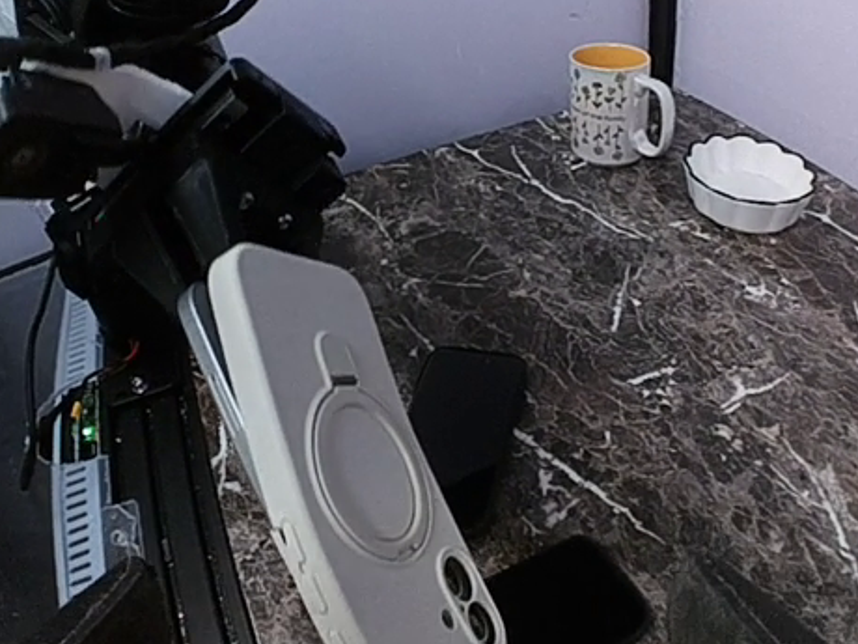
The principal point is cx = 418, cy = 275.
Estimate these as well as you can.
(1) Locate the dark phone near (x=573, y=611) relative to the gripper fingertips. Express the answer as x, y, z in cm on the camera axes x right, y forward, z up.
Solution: [8.5, 21.5, -13.0]
